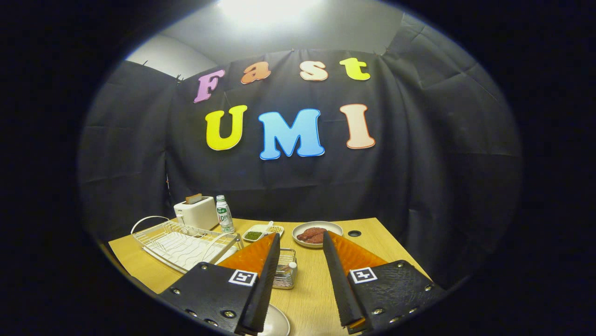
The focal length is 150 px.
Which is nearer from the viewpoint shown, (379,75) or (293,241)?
(293,241)

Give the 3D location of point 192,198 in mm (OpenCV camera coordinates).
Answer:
(-503, 130, 559)

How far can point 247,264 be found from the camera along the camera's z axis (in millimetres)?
81

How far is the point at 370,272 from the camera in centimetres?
6.3

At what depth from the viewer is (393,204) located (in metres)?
0.769

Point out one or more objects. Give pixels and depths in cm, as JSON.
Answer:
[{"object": "table", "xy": [364, 228], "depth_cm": 60.7}]

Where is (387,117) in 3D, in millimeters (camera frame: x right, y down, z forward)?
(502, -380, 741)

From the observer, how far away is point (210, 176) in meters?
0.835

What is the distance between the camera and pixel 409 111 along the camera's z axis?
2.162 ft

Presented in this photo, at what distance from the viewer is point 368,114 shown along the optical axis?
0.769m

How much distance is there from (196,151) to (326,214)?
0.948 metres

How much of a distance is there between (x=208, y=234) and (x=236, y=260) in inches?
24.67

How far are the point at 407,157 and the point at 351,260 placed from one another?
858mm

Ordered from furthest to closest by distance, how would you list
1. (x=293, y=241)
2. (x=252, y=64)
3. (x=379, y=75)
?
(x=252, y=64) > (x=379, y=75) > (x=293, y=241)

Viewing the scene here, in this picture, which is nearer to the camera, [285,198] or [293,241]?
[293,241]

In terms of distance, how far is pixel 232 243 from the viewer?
1.280 ft

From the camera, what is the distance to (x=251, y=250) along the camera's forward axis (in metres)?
0.103

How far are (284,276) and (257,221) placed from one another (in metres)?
0.535
